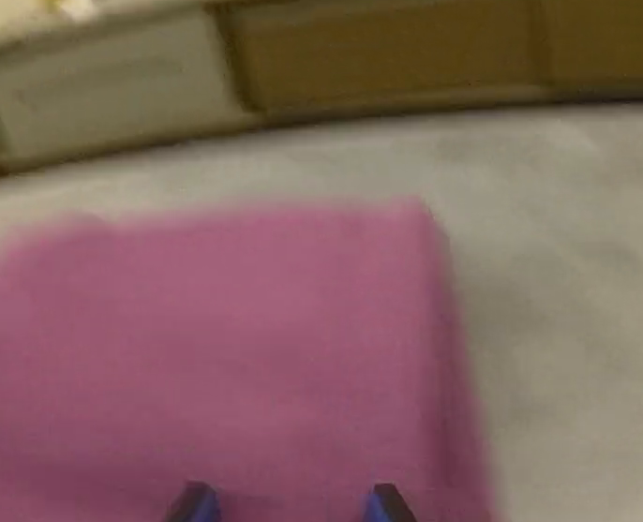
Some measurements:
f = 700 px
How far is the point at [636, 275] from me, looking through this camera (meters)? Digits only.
0.31
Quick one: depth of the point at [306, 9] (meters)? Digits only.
1.35
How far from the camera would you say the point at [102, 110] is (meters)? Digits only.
1.56
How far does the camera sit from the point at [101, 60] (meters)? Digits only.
1.50
